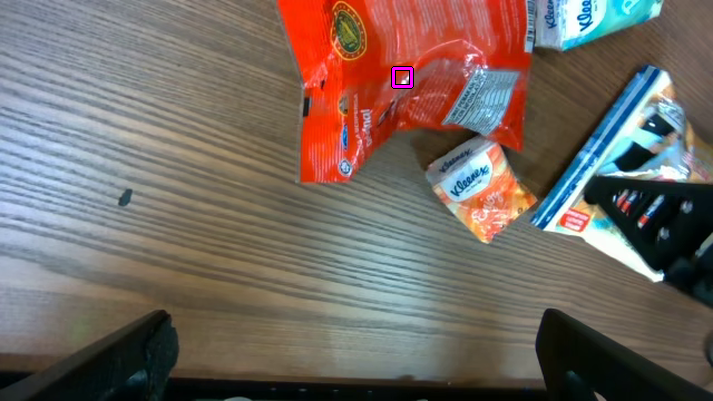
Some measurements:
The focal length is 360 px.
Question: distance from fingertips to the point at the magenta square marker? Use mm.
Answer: 130

